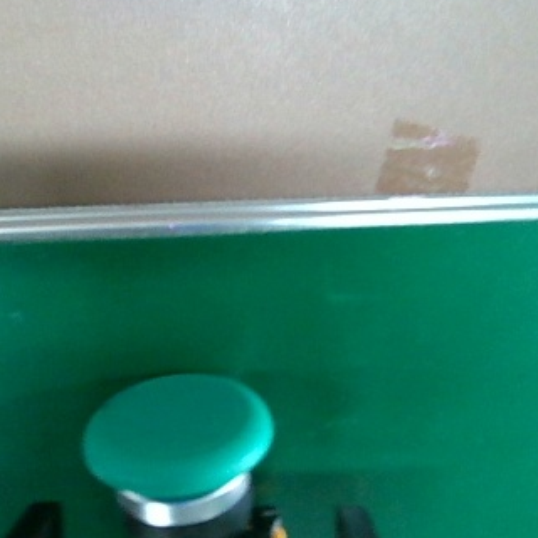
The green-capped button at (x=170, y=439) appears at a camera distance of 14cm.
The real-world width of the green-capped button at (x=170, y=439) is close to 4cm.
